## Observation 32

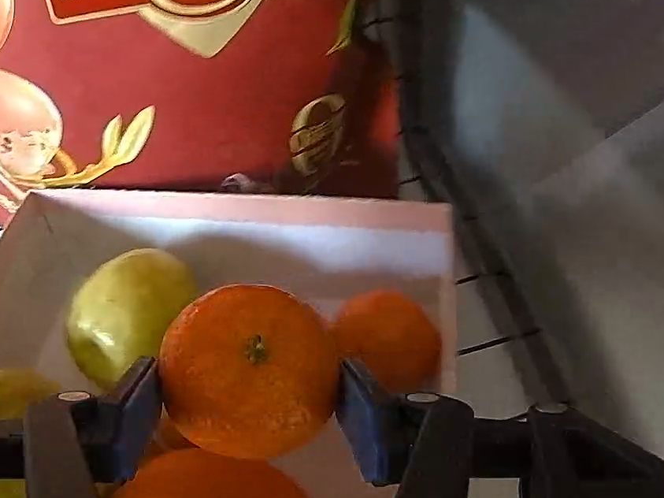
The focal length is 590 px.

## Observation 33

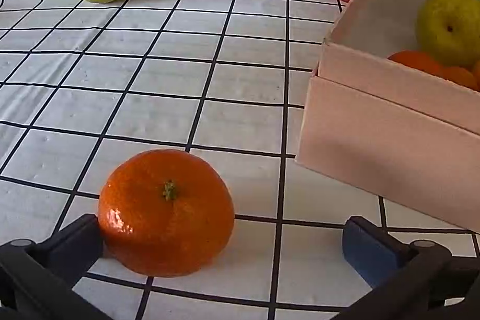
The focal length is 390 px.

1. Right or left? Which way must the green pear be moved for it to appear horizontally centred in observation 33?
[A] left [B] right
A
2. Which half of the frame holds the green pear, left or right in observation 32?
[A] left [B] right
A
